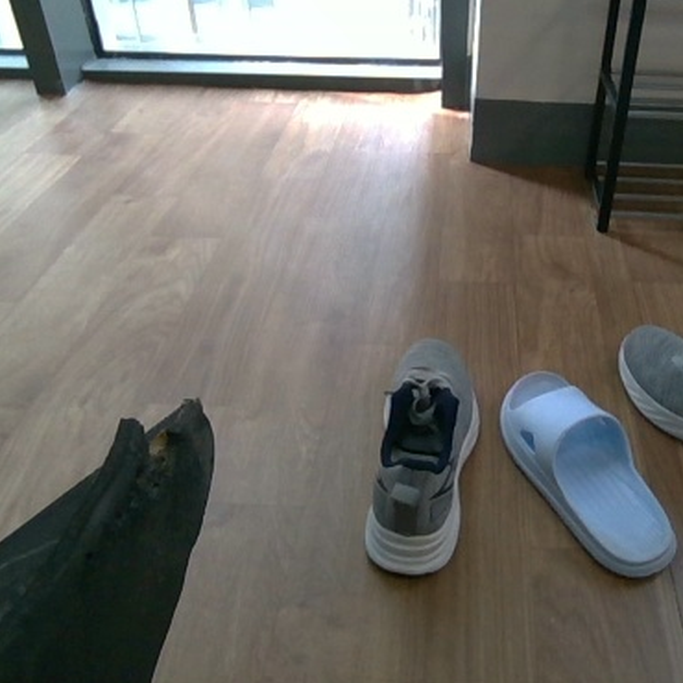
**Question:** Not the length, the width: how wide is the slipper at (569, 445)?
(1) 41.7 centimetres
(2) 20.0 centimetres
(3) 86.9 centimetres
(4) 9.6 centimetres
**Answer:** (4)

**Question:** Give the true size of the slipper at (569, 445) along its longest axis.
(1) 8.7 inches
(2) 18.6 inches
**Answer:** (1)

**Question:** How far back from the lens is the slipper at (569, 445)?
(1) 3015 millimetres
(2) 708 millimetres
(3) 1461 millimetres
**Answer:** (2)

